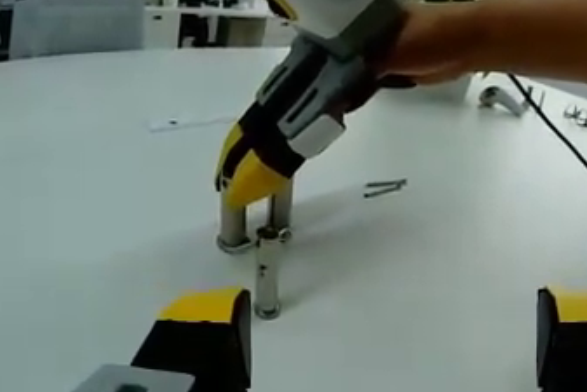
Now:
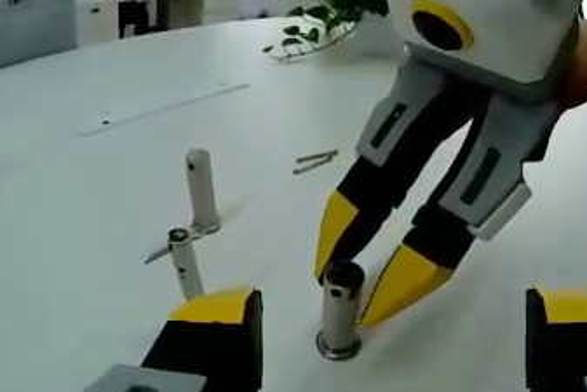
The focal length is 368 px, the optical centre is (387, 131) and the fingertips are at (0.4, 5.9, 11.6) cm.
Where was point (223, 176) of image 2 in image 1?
[300, 190]
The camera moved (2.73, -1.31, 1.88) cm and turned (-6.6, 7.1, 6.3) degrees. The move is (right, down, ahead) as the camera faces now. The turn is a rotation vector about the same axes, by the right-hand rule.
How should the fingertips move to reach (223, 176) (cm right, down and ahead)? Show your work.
In image 1: (300, 190)
Lens distortion: too large to triangulate
Depth ≈ 32.9 cm
Right of the camera ≈ -15.8 cm
Down from the camera ≈ 4.3 cm
Offset = (right, down, depth) - fingertips = (-15.8, 4.3, 32.9) - (0.4, 5.9, 11.6) = (-16.2, -1.6, 21.3) cm
If I closed now, would that point be between the fingertips? no
